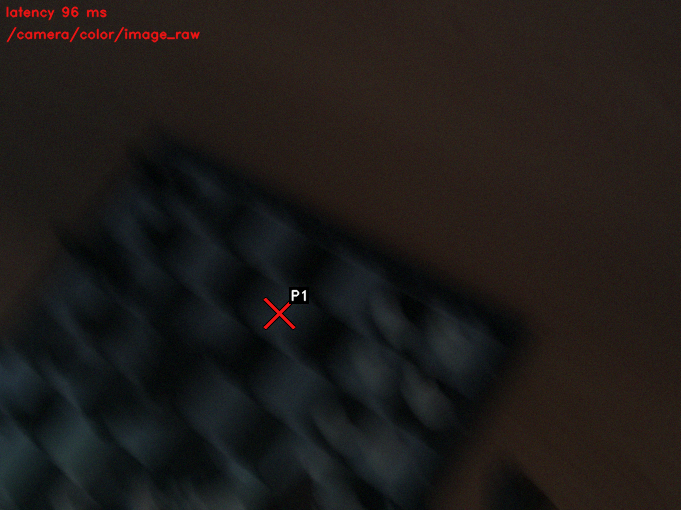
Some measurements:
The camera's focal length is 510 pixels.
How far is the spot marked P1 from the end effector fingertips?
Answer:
21.0 centimetres
